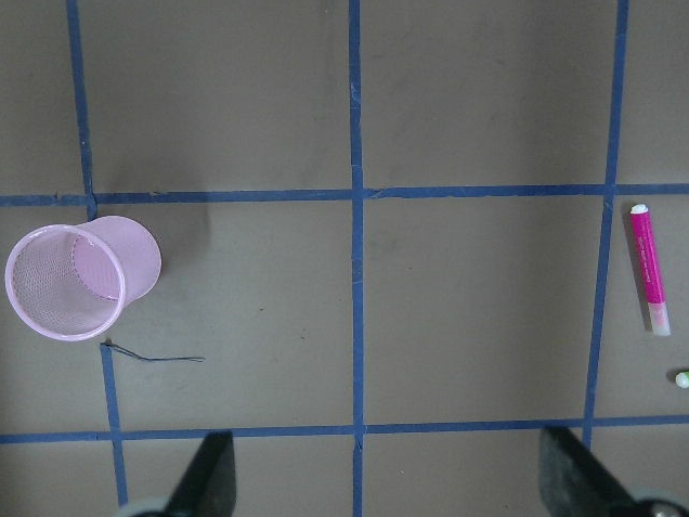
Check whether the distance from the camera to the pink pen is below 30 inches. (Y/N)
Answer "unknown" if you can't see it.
Y
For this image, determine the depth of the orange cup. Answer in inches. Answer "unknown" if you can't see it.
unknown
